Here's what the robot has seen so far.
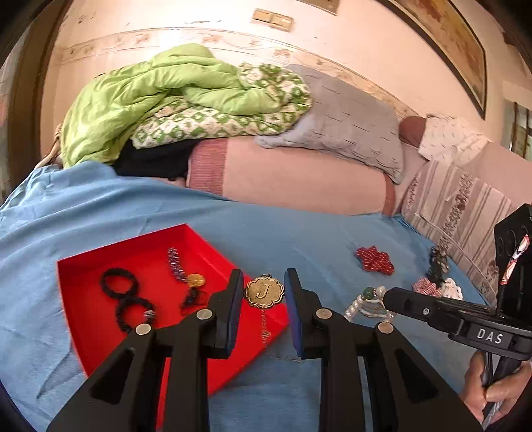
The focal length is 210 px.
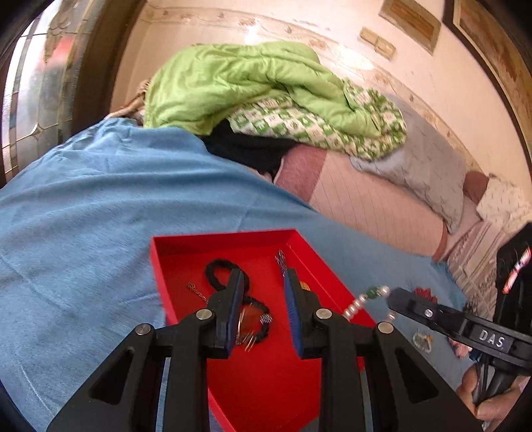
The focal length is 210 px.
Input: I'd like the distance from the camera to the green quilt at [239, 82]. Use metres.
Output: 0.471
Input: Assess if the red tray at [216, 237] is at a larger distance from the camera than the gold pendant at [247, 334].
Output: yes
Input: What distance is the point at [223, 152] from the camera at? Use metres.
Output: 0.529
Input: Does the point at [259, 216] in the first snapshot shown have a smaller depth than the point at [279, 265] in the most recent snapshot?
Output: no
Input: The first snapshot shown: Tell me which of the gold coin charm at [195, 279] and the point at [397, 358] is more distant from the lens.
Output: gold coin charm at [195, 279]
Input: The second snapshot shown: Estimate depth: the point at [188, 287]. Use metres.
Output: 0.210
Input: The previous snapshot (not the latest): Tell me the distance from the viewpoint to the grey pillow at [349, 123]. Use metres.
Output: 0.627
